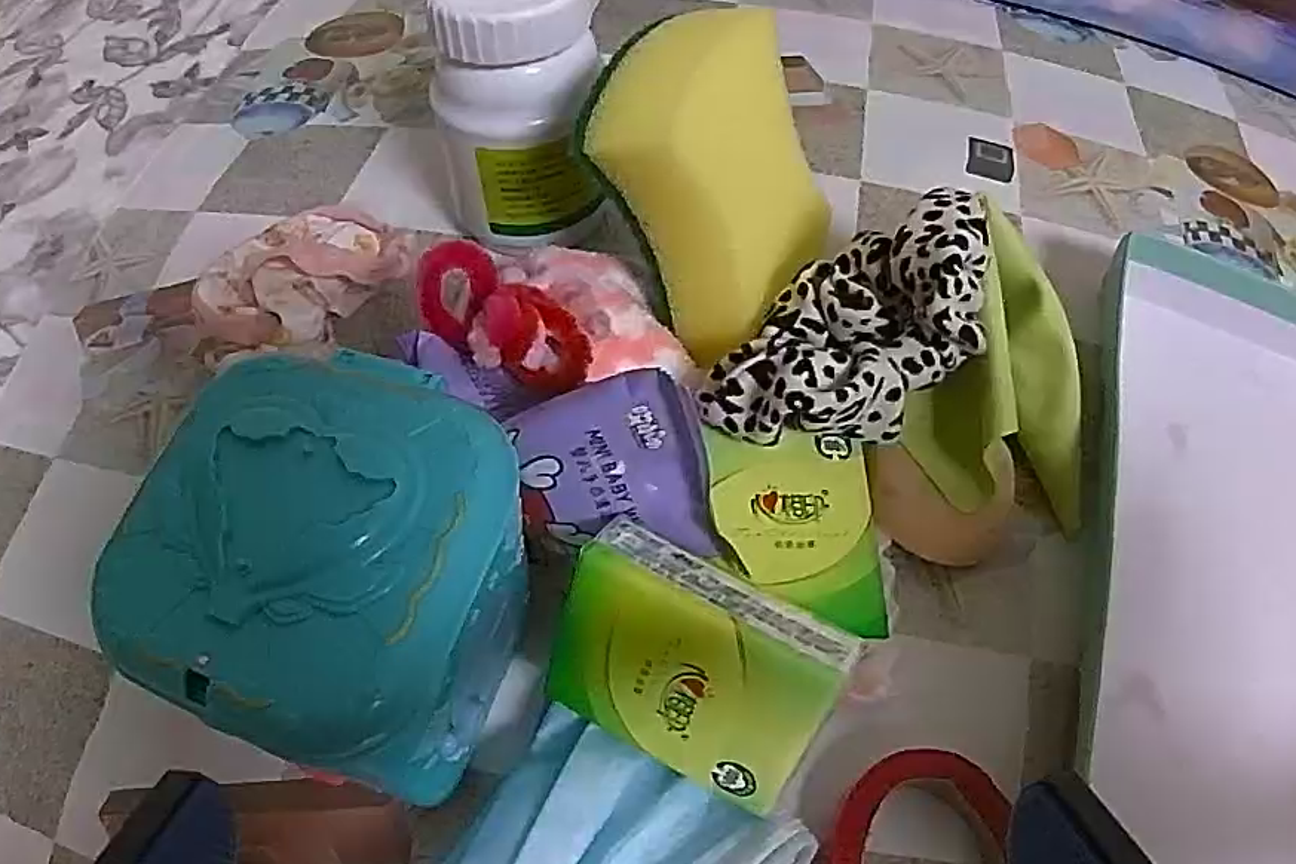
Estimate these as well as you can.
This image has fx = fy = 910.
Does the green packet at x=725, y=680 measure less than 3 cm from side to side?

No.

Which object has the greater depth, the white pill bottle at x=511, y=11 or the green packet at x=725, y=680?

The white pill bottle lies farther out.

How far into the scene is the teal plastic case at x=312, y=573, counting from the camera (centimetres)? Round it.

Close to 17 cm.

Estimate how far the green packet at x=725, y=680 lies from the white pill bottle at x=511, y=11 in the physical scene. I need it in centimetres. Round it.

I'd say 20 cm.

